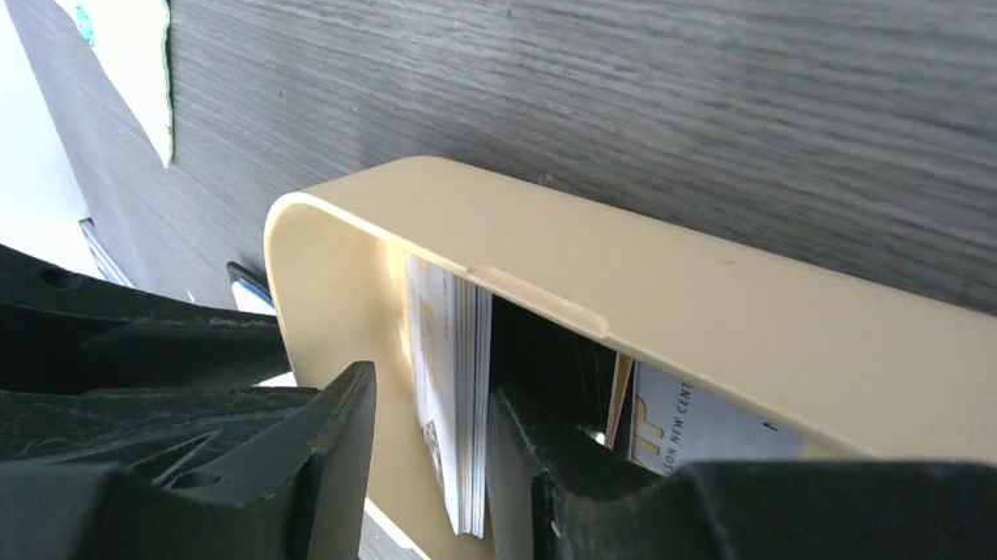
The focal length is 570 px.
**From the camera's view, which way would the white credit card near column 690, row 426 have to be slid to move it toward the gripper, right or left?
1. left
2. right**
1.

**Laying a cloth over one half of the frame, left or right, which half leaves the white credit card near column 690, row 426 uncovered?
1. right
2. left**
2.

